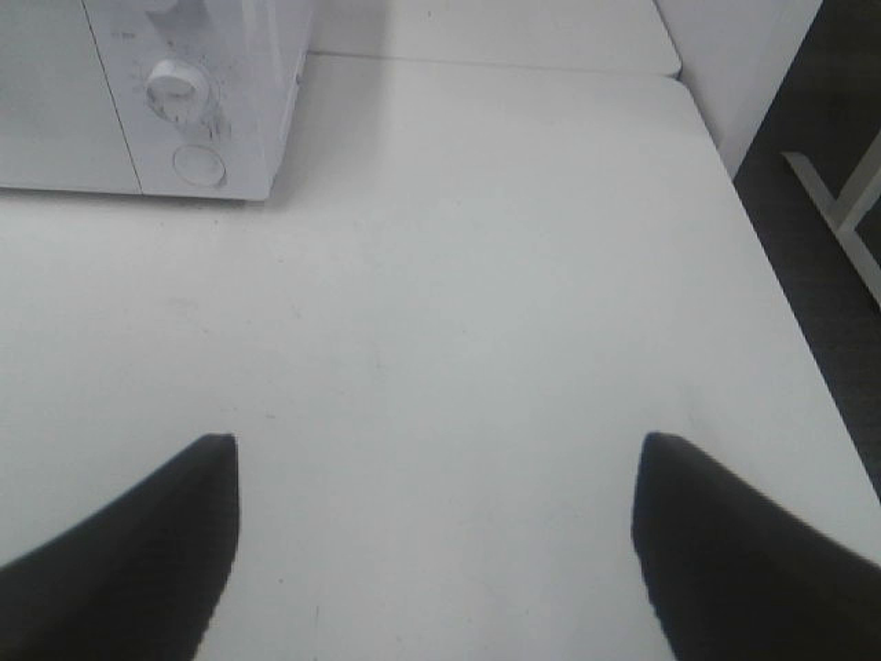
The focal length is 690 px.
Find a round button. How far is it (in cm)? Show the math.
Position in the image: (200, 165)
Opposite edges: (174, 165), (223, 165)
Span in pixels = 223 − 174 = 49 px
True span ≈ 3.5 cm
Depth = focal length × true span ÷ span in pixels = 690 × 3.5 ÷ 49 = 49.3 cm
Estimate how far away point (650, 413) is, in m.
0.43
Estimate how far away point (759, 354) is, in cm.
47.6
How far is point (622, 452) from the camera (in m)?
0.41
